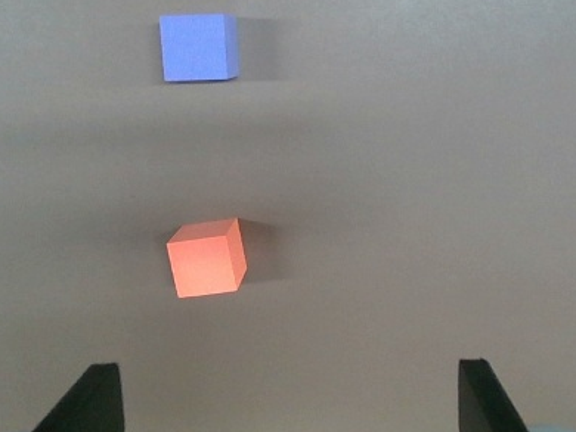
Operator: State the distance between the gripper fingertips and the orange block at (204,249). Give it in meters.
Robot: Roughly 0.422 meters.
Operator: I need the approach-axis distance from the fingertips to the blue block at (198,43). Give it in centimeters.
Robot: About 37.7 centimeters, forward only.
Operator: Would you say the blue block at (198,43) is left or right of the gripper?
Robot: The blue block at (198,43)? left.
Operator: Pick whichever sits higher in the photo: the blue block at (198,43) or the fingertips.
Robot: In the photo, the blue block at (198,43) appears higher than the fingertips.
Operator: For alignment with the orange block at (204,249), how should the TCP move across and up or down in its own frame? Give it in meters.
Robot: Shift 0.109 meters left and 0.074 meters down.
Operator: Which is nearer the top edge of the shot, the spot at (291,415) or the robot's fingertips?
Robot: The robot's fingertips are nearer the top of the shot than the spot at (291,415).
